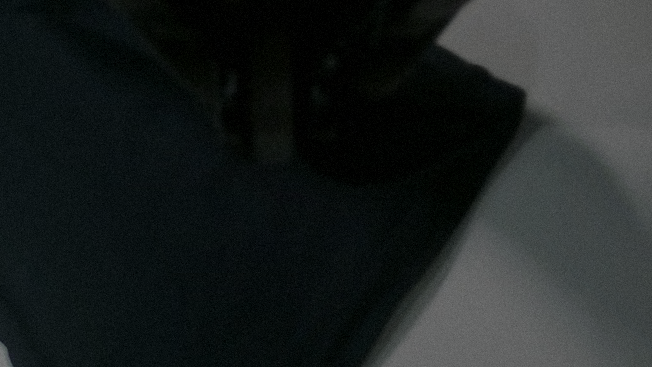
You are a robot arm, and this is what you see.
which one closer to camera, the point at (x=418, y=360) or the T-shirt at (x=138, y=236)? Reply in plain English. Looks like the point at (x=418, y=360).
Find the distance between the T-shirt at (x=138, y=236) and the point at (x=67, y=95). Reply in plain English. About 9.2 cm apart.
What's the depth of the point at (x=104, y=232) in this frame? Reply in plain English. Estimated at 28.7 cm.
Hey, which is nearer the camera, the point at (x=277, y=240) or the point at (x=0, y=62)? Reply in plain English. The closer one is the point at (x=277, y=240).
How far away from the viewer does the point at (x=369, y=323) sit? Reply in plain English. Estimated at 21.2 cm.
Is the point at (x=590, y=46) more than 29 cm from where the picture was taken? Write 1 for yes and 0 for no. 0
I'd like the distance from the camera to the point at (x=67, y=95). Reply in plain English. It's about 28.6 cm away.
